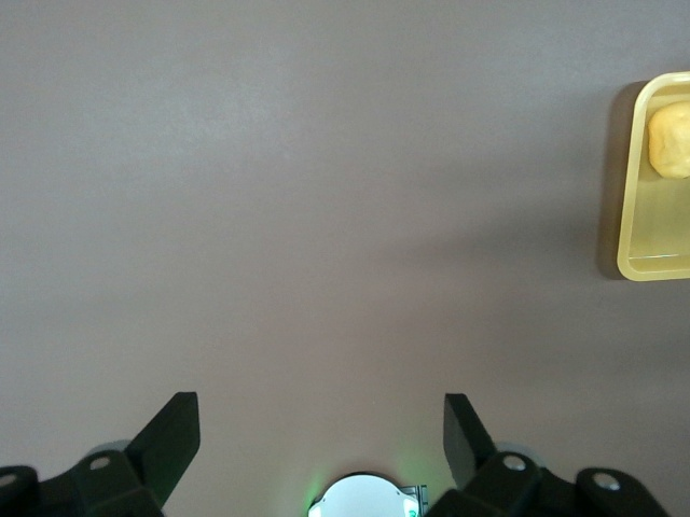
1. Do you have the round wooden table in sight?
Nope
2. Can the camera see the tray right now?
Yep
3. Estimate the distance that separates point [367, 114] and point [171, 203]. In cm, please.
About 28.9 cm
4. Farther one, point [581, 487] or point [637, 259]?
Point [637, 259]
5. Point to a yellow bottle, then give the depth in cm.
I don't see a yellow bottle.
